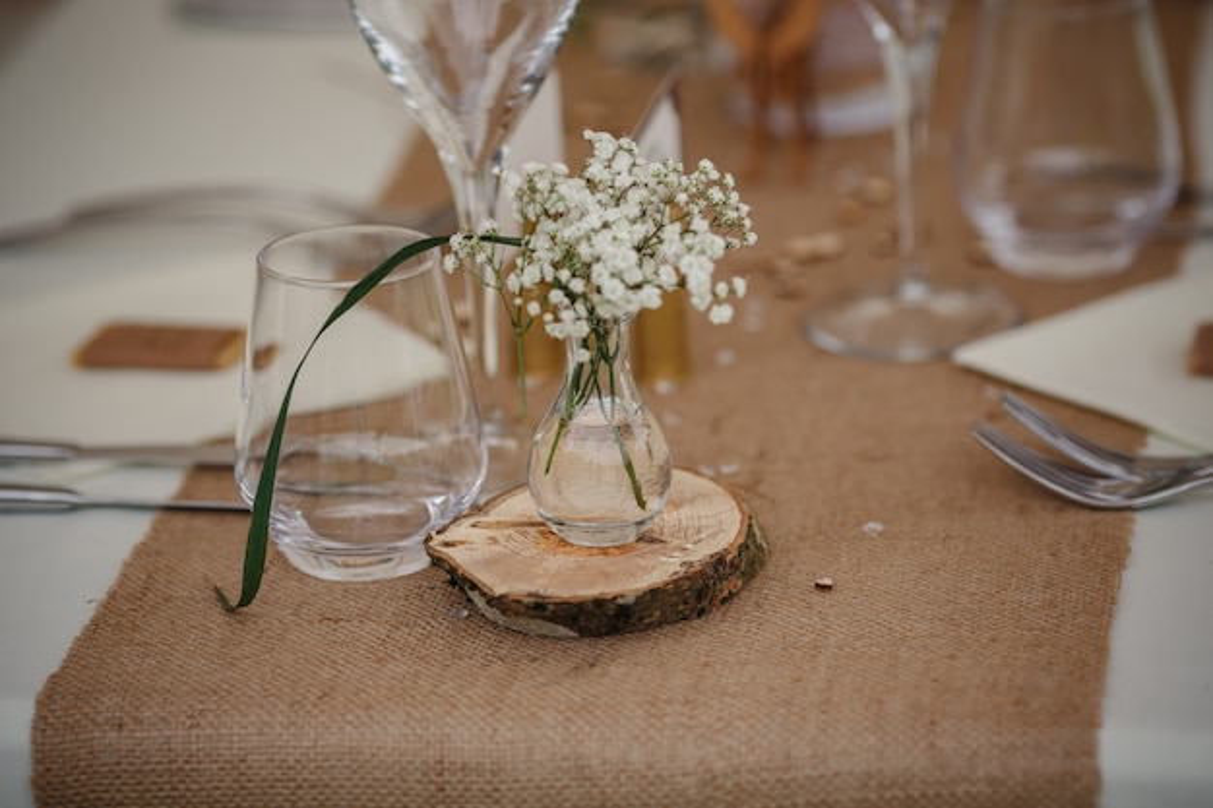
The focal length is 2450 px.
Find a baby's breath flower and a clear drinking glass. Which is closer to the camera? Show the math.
Baby's breath flower: at (611, 237), depth ≈ 69.0 cm
Clear drinking glass: at (357, 404), depth ≈ 76.4 cm
Comparison: 69.0 < 76.4
Answer: baby's breath flower
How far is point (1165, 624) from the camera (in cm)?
73.1
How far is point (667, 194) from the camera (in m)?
0.711
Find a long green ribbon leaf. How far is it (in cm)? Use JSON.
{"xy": [281, 423], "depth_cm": 71.9}
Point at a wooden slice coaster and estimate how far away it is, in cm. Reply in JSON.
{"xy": [609, 574], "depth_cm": 72.2}
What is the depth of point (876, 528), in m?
0.793
